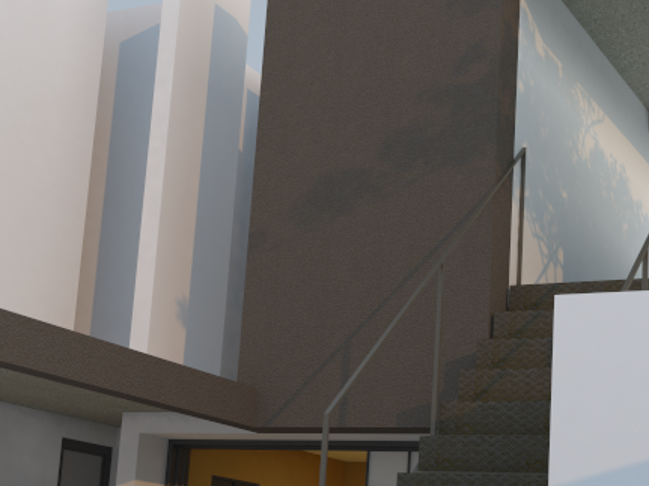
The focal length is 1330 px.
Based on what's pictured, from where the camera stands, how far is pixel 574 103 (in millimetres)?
9680

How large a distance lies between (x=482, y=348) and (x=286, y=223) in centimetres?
180

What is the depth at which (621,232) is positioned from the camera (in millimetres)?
10569

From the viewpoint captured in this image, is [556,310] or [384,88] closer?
[556,310]

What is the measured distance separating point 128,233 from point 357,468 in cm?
305

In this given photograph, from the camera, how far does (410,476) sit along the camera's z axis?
21.7 feet

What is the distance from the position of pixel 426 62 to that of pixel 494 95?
554 millimetres

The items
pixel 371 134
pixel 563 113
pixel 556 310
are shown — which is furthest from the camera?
pixel 563 113

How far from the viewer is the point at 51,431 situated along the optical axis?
9760mm

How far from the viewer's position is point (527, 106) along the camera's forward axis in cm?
878

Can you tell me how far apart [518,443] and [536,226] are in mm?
2465

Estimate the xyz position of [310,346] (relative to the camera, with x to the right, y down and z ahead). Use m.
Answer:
(-0.09, 0.67, 8.49)

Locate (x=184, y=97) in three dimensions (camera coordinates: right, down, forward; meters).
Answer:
(-1.06, -1.10, 10.14)

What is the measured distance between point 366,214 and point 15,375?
2415 mm

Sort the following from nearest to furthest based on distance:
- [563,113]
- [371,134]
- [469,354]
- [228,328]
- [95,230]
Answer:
[469,354] < [371,134] < [563,113] < [95,230] < [228,328]

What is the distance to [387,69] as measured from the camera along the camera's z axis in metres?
8.75

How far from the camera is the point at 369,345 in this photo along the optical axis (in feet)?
27.2

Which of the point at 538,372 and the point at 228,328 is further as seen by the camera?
the point at 228,328

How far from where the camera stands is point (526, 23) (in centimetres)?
886

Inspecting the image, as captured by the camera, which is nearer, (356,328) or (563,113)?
(356,328)

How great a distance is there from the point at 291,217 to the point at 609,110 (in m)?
3.06

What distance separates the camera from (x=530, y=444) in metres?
6.62

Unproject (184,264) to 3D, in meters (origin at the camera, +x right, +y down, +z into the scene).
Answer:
(-1.05, 0.16, 9.98)
